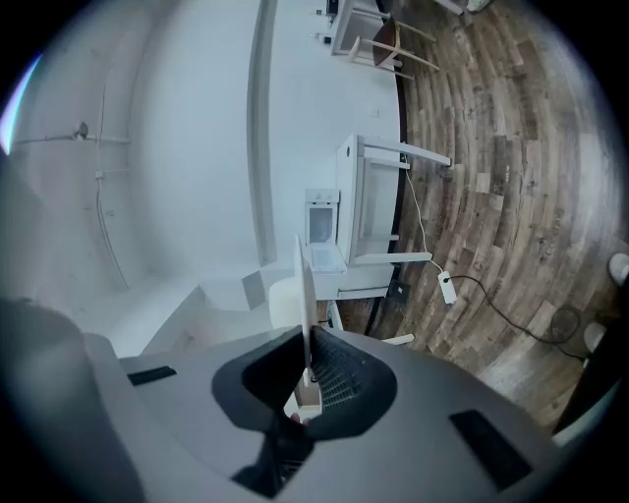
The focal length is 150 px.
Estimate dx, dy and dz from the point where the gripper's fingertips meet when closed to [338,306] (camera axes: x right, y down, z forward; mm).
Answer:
(330, 669, 1788)

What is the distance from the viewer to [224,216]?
1219 mm

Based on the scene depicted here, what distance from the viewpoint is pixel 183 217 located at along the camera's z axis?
1.18 metres

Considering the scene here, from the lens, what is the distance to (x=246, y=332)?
5.864 feet

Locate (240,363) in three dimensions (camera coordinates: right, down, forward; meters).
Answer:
(-0.033, 0.050, 0.053)

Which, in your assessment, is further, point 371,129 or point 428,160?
point 371,129

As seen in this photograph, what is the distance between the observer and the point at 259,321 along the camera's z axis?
172.0 cm

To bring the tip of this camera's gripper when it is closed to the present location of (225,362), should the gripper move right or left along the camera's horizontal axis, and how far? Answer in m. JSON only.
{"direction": "left", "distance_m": 0.033}

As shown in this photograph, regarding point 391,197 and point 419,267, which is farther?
point 391,197

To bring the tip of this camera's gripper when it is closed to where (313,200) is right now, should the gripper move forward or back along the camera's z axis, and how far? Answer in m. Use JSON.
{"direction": "forward", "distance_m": 0.910}

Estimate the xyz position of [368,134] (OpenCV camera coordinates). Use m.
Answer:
(0.500, -1.096, 1.124)

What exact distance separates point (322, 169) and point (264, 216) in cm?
70.9

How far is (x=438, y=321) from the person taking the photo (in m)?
0.92

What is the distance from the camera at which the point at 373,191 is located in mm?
1339

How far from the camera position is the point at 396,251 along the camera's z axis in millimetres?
1560

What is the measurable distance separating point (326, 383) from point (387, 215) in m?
1.64

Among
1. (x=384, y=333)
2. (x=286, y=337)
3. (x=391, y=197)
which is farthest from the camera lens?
(x=384, y=333)

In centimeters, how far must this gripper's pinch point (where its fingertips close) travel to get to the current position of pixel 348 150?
98.7

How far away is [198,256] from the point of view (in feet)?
4.46

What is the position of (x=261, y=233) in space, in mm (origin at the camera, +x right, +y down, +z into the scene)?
(-535, -189, 1463)

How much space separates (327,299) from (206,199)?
1563 millimetres

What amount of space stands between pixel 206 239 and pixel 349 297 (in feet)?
5.25

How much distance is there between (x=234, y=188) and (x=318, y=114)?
996mm

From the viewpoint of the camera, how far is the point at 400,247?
4.883ft

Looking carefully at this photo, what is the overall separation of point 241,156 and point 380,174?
127.1 cm

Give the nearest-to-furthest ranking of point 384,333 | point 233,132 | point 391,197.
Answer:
point 233,132
point 391,197
point 384,333

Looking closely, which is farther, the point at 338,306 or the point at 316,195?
the point at 338,306
